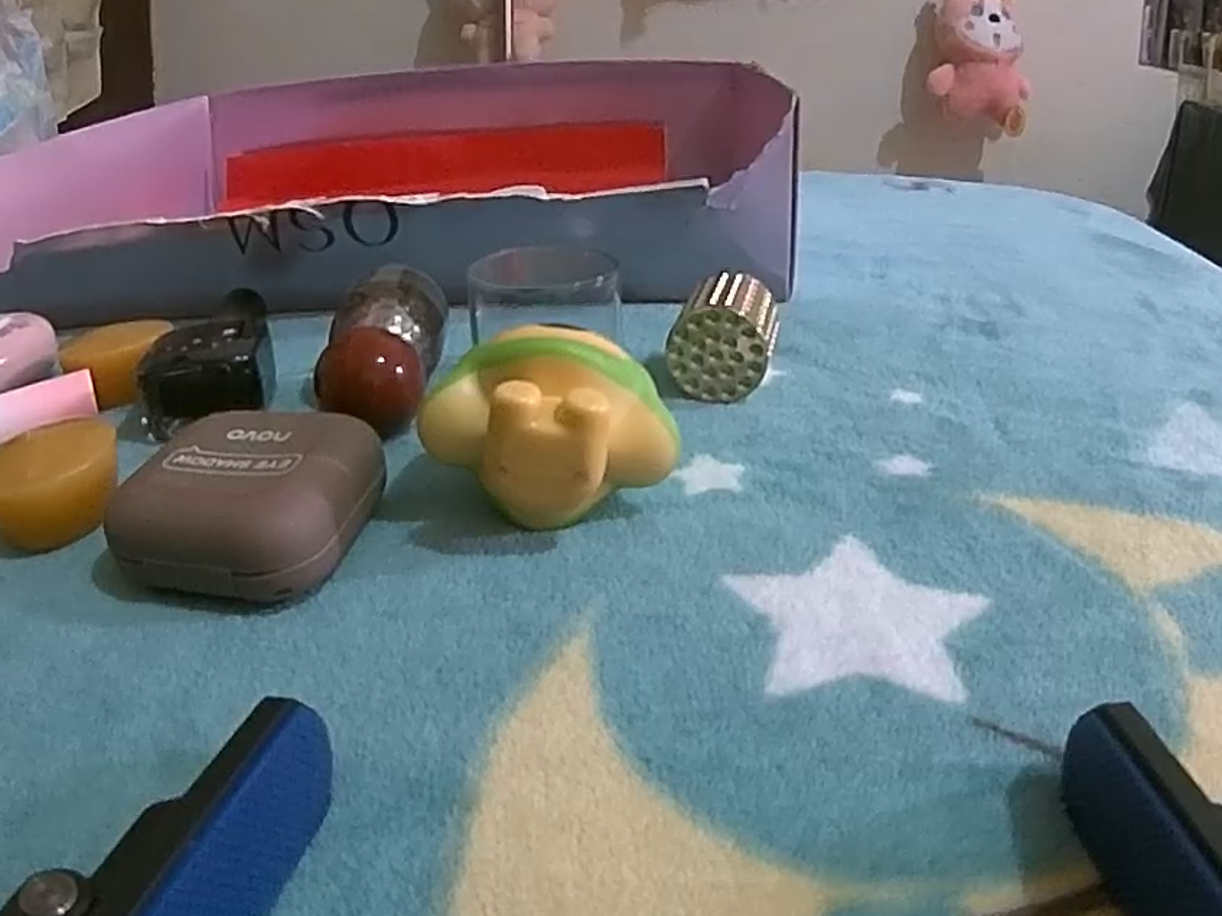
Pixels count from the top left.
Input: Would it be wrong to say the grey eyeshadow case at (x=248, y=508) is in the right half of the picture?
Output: yes
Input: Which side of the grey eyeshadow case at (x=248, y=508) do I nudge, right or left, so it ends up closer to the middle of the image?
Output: left
